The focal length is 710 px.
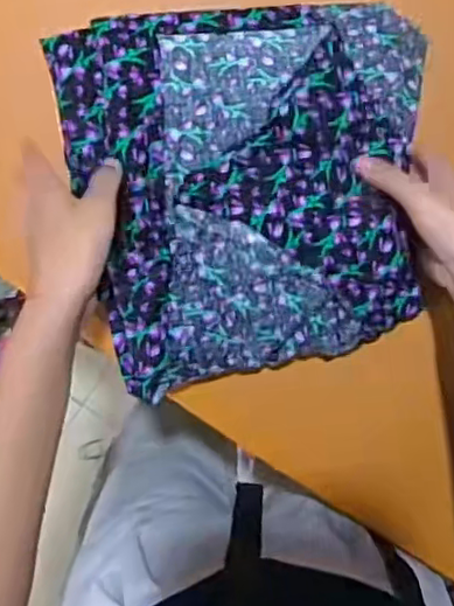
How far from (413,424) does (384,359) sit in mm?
86

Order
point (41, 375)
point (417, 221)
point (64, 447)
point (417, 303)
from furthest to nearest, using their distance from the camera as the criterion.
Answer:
point (64, 447) > point (417, 303) > point (417, 221) > point (41, 375)

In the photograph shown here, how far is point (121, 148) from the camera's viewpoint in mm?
499

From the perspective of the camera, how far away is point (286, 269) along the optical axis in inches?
19.00

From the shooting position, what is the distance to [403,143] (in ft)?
1.669

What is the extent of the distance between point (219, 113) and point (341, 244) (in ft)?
0.418

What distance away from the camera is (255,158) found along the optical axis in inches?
19.91

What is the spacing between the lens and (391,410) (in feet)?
2.847

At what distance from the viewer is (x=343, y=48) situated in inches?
20.16

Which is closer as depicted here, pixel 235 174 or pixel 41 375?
pixel 41 375

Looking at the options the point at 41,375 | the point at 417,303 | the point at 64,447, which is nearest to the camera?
the point at 41,375

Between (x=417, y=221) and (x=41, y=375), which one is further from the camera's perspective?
(x=417, y=221)

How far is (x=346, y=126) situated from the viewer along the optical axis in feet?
1.644

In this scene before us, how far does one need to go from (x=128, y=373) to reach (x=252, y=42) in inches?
10.09

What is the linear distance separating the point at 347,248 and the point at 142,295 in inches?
5.86

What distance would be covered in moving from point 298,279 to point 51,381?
0.575ft

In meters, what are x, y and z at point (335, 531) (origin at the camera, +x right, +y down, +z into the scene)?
(0.092, 0.194, 0.602)

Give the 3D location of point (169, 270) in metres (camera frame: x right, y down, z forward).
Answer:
(-0.040, -0.023, 0.500)

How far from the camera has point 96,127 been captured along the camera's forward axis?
504 mm

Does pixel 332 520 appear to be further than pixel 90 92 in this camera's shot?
Yes

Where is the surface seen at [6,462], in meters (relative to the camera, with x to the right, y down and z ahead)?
(-0.121, 0.088, 0.402)

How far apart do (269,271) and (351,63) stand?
16.2 cm

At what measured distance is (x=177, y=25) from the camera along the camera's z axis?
509mm
